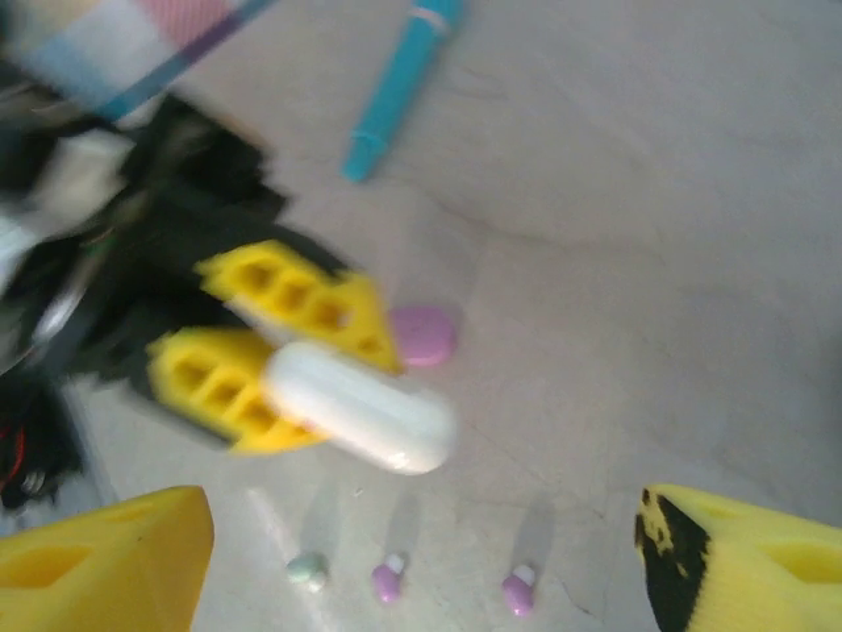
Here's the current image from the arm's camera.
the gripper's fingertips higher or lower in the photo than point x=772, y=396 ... Lower
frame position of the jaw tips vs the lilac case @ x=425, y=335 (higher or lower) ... Lower
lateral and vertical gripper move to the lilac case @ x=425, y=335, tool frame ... Right by 0.5 centimetres / down by 10.3 centimetres
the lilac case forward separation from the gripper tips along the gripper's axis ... 26.0 centimetres
